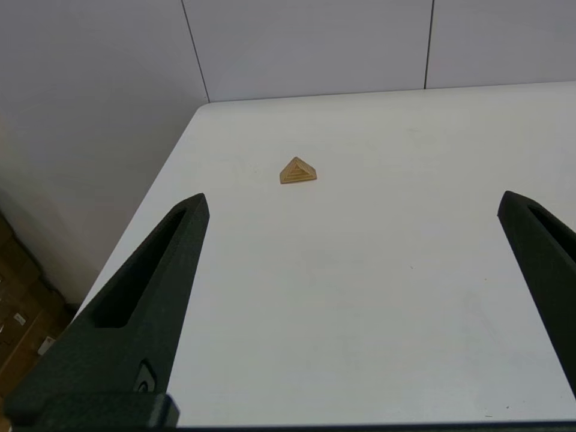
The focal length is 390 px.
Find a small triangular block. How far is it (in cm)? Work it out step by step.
Location: (297, 171)
Edges: (281, 171), (312, 167)
Size in the image = √((312 - 281)² + (171 - 167)²) = 31 px
Real size ≈ 4.1 cm
Distance = focal length · real size / size in the image = 390 · 4.1 / 31 = 51.6 cm
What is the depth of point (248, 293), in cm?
37.1
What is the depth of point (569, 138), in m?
0.552
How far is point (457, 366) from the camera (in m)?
0.303
